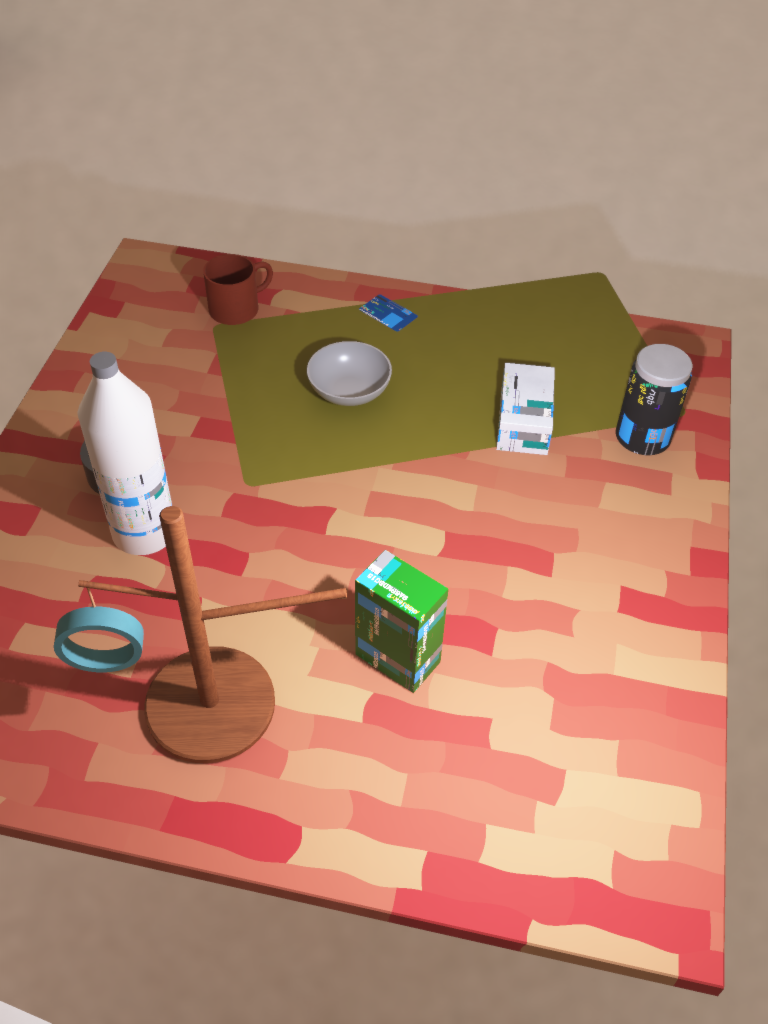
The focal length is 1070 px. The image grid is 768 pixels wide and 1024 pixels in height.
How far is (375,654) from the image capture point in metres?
1.319

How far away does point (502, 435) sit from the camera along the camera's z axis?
1.563 meters

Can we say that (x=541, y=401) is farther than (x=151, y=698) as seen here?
Yes

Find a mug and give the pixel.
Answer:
[233,297]

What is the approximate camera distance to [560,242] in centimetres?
340.3

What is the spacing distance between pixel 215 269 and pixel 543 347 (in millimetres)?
550

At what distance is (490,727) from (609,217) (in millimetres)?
2590

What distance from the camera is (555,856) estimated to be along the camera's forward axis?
46.86 inches

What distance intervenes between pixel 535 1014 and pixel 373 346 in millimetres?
1218

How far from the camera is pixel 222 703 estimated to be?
50.80 inches

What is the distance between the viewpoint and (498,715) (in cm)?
130.3

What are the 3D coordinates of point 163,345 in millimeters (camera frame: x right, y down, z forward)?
(-354, -267, 1723)

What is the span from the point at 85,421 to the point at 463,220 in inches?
95.48

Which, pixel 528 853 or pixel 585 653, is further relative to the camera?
pixel 585 653

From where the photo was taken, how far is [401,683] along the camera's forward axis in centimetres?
132.3

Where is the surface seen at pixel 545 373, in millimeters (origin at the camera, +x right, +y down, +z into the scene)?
(242, -208, 1611)

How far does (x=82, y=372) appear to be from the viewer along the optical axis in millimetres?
1679

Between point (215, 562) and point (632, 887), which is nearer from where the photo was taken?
point (632, 887)
